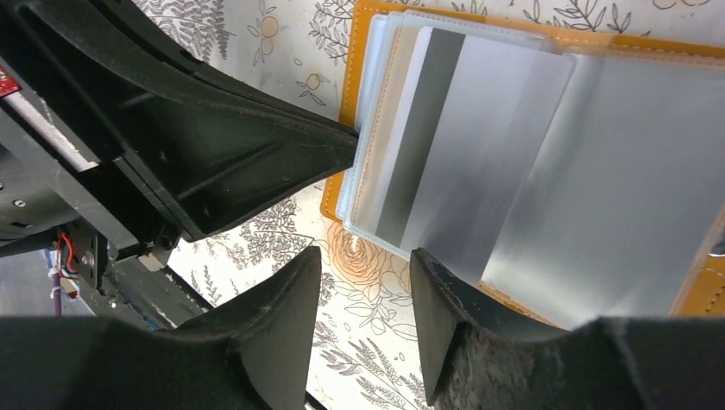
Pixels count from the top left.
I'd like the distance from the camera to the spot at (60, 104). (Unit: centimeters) Around 11.7 centimeters.
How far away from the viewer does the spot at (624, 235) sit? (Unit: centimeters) Around 11.8 centimeters.
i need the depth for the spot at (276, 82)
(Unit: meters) Around 0.206 meters.
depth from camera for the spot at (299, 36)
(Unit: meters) Around 0.193 meters.
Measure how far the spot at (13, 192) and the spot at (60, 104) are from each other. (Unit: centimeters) Around 5.0 centimeters.
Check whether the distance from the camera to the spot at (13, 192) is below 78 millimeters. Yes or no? No.
